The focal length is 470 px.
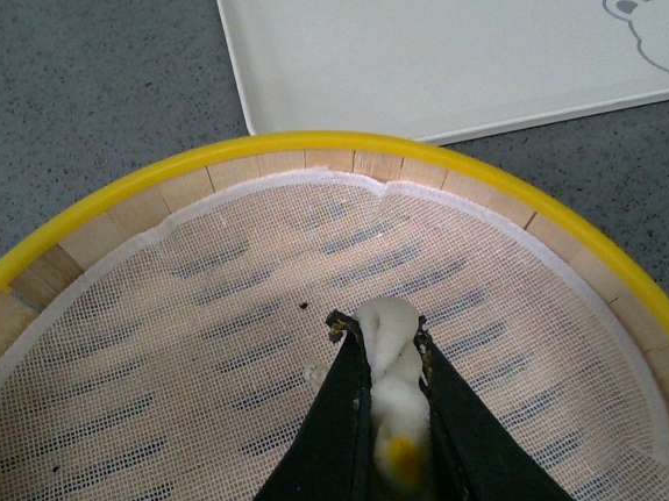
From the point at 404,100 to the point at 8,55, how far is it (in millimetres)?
240

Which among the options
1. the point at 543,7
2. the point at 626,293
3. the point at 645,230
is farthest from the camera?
the point at 543,7

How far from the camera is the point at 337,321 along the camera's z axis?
11.2cm

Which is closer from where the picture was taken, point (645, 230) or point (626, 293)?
point (626, 293)

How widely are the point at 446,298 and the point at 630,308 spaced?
0.189 feet

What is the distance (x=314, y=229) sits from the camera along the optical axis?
0.179 metres

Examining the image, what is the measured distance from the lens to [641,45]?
0.946 ft

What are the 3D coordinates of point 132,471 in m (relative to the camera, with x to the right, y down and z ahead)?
(-0.060, 0.066, 0.138)

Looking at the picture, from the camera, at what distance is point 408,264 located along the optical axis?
0.175 meters

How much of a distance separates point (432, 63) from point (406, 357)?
0.237 meters

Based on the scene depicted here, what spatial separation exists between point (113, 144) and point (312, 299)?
14.6 cm

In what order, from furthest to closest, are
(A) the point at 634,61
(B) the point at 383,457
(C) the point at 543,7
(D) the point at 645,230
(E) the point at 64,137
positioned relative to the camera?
(C) the point at 543,7 → (A) the point at 634,61 → (E) the point at 64,137 → (D) the point at 645,230 → (B) the point at 383,457

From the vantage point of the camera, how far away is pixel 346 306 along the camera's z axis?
0.166m

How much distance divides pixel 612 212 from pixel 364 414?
20.2 centimetres

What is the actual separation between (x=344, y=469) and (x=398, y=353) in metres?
0.027

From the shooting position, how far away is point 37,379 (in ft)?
0.474

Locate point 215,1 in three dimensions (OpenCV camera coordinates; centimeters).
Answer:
(-7.8, -16.5, 30.5)

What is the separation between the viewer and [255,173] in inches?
6.56

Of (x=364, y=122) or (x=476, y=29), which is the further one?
(x=476, y=29)

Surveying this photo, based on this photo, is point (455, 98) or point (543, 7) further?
point (543, 7)

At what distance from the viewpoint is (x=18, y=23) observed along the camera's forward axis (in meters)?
0.298

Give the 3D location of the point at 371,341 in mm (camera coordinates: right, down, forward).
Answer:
(7, 17, 88)

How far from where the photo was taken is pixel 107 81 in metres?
0.263
